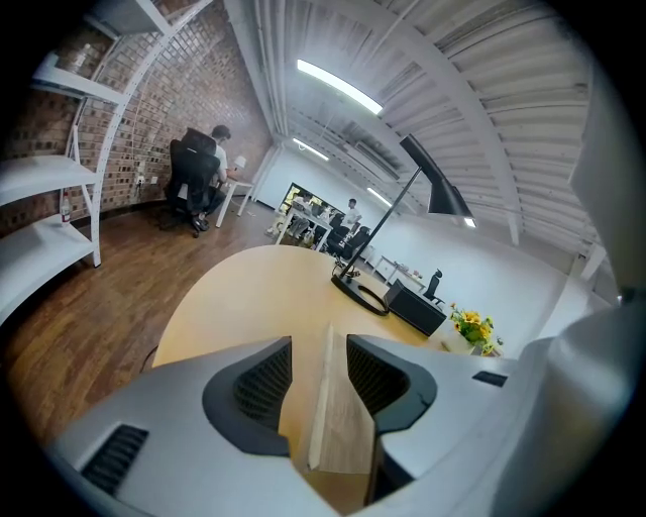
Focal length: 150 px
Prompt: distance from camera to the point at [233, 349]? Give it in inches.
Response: 2.8 inches

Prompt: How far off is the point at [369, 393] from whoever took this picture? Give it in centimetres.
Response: 7.5 centimetres

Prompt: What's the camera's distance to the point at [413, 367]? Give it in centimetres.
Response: 5.8 centimetres

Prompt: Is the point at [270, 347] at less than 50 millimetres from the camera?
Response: No

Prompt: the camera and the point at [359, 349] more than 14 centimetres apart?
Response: No

